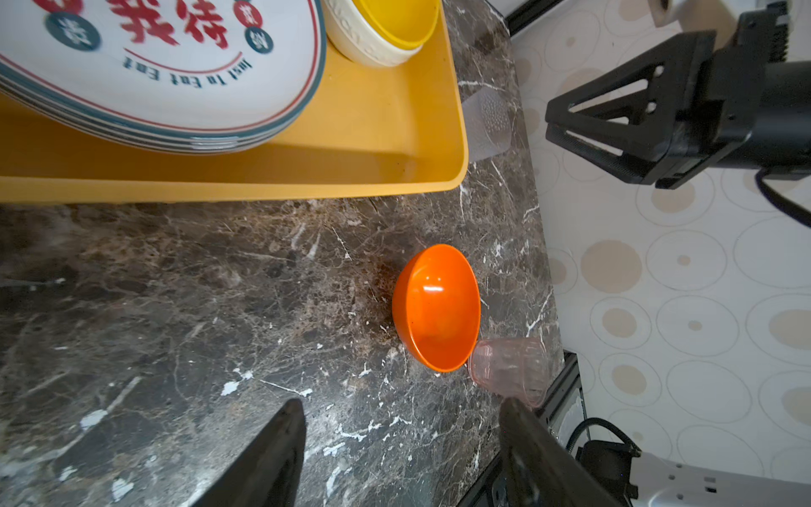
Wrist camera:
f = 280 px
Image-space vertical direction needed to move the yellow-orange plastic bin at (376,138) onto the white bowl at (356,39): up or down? Up.
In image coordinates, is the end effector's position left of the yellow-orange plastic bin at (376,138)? Nope.
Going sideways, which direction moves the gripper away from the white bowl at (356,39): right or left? Right.
